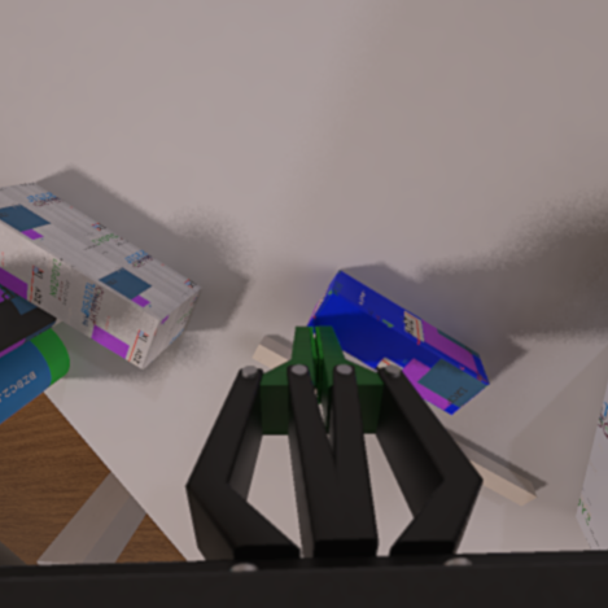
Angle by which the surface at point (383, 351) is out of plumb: 90°
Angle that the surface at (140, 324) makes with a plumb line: 90°
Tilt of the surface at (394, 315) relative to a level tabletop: 90°
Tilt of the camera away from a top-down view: 30°
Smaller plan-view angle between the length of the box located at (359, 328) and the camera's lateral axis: 28°
